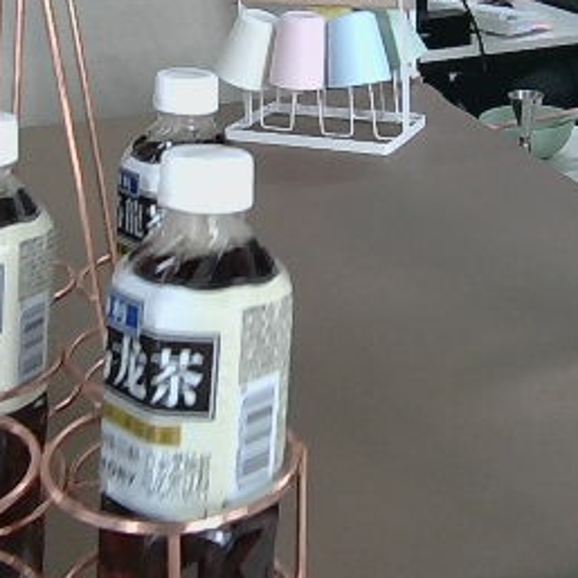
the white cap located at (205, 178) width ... 2.8 centimetres
